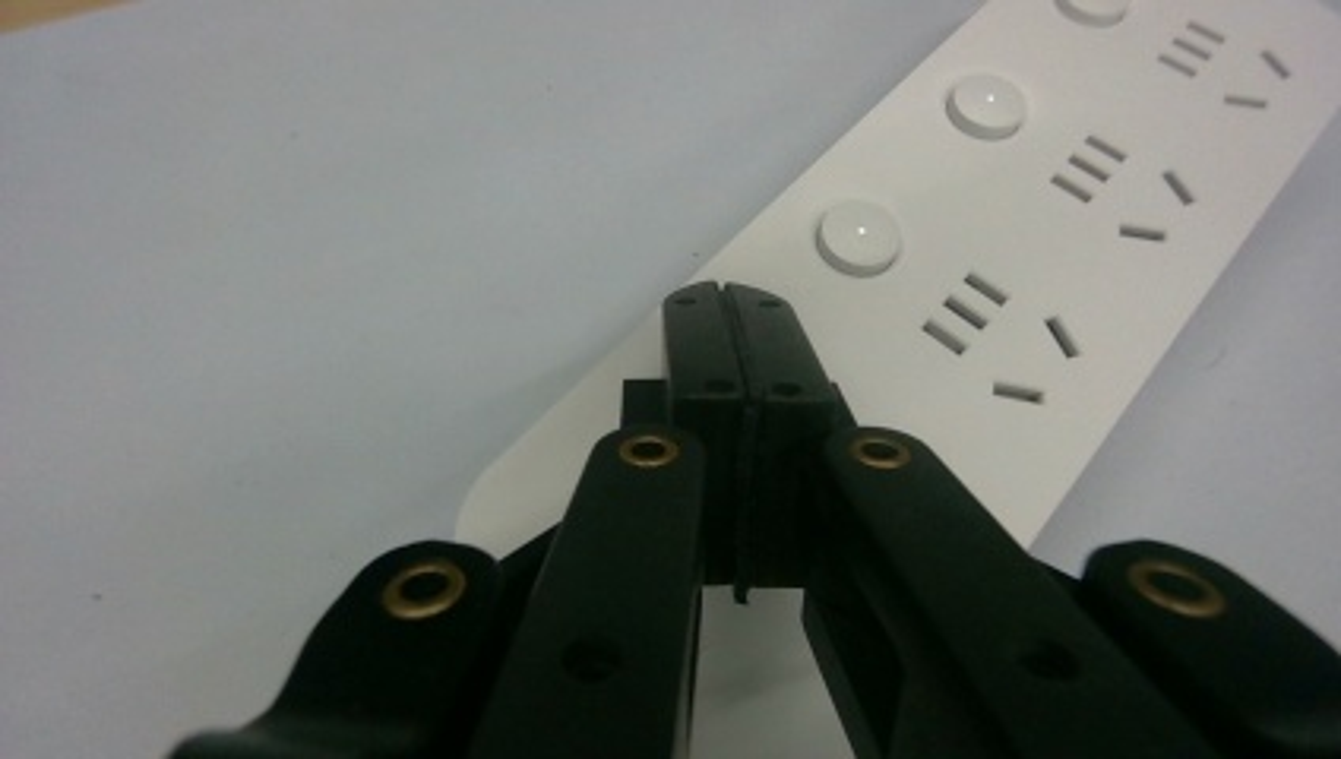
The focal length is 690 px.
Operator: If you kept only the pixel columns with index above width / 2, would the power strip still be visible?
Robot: yes
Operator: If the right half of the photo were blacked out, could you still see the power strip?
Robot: no
